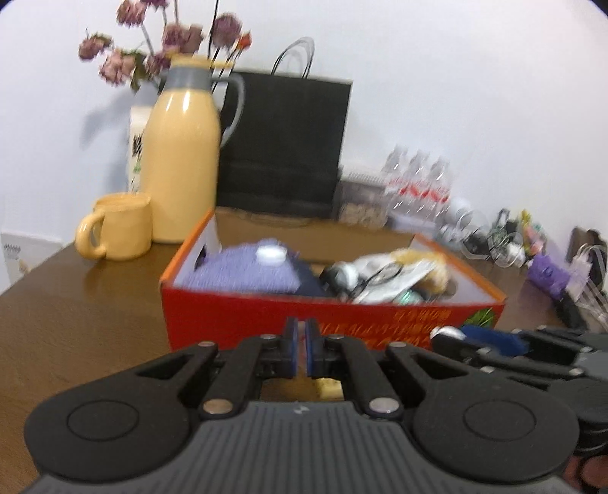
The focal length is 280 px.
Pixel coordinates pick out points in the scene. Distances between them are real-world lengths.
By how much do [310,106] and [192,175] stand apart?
0.273 metres

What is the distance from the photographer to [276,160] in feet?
1.804

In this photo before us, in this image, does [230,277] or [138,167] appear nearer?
[230,277]

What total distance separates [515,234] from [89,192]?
127.0 cm

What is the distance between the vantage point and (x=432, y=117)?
24.74 inches

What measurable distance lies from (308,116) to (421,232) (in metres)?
0.350

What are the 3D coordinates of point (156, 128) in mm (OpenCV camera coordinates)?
(-228, -197, 372)

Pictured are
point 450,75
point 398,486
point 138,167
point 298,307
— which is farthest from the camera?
point 450,75

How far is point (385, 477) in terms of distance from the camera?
0.037 meters

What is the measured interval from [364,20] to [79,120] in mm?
823

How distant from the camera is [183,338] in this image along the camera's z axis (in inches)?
7.98

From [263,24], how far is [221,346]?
0.705 m

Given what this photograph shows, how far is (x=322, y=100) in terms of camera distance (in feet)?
1.660

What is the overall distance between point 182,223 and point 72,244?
210 mm

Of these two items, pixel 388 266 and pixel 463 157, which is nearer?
pixel 388 266

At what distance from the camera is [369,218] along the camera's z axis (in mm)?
583

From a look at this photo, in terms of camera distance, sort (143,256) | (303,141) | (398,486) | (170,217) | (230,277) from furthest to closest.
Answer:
(303,141), (170,217), (143,256), (230,277), (398,486)

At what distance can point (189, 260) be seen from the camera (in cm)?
25.5

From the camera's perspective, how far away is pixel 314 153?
544 mm

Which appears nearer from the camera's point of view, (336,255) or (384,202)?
(336,255)

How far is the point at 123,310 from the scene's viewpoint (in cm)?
25.3

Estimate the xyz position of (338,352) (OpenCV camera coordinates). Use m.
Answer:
(0.013, 0.037, 0.100)

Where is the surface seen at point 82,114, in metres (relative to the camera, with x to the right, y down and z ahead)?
(-0.627, -0.397, 0.552)
